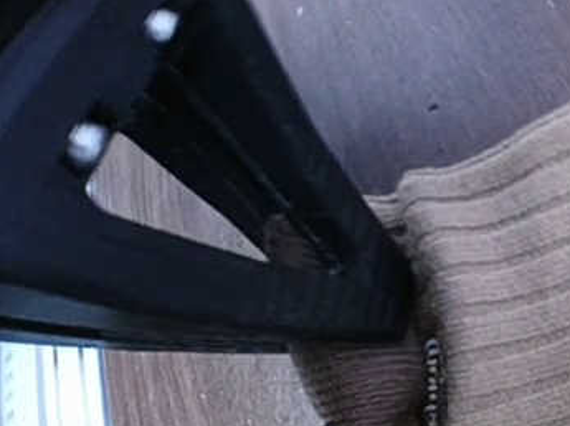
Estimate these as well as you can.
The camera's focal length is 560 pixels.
Query: Which is nearer to the camera, would you say: pixel <286, 28> or pixel <377, 288>?
Result: pixel <377, 288>
Query: whether pixel <266, 227> is farther from the viewer than pixel <559, 319>
(yes/no)
Result: yes
Query: Distance from pixel <296, 240> to pixel <536, 50>?
Result: 5.8 cm
